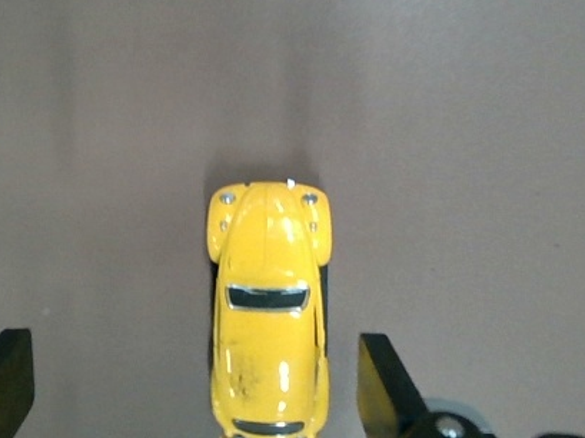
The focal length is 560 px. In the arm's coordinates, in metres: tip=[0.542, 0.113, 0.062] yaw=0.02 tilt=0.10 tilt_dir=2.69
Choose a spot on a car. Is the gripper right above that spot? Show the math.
Car: at (269, 335)
Spot straight below the gripper: (214, 301)
Error right in the image ≈ 0.021 m
Error up in the image ≈ -0.010 m
Image right, in the arm's axes = (cos(yaw), sin(yaw)) = (cos(0.02), sin(0.02)) = (1.000, 0.020)
Image up, in the arm's axes = (-sin(yaw), cos(yaw)) = (-0.020, 1.000)
Move = error right · image right + error up · image up = 0.021 · (1.000, 0.020) + (-0.010) · (-0.020, 1.000) = (0.021, -0.010) m
New position = tip + move = (0.542, 0.113) + (0.021, -0.010) = (0.563, 0.103) m
Length of the move = √(0.021² + (-0.010)²) = 0.023 m
Lined up (within 0.02 m)? 0.023 ≥ 0.02, so no
